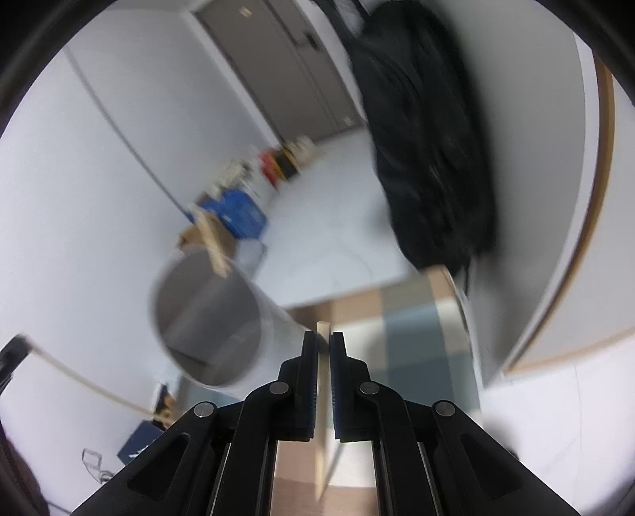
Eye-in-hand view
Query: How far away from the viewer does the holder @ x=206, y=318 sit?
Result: 20.7 cm
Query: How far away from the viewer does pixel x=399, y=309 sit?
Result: 27.0 cm
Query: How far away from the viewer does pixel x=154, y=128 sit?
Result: 97.8 cm
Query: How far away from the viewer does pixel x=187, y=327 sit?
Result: 20.0 cm
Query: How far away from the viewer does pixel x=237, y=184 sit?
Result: 128.7 cm
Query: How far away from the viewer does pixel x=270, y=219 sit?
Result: 150.5 cm
